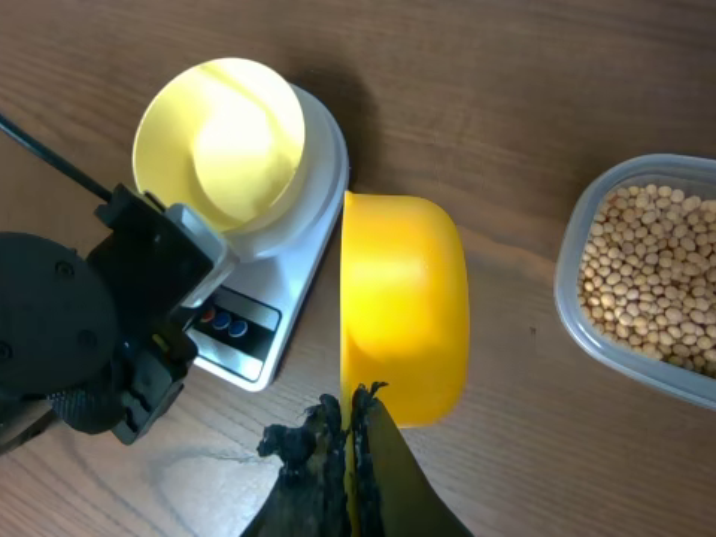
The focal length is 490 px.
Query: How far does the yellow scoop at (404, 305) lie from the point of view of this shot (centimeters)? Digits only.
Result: 10.6
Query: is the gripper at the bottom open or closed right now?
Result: it's closed, pinching the thing it's holding.
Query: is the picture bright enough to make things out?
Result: yes, it's lit well enough to see things clearly, with a bit of glare on the table.
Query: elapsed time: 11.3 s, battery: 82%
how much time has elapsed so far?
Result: 11.3 s have elapsed.
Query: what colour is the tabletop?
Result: it's brown, with a wood grain look.
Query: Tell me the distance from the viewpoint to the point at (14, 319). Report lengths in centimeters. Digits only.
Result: 14.5
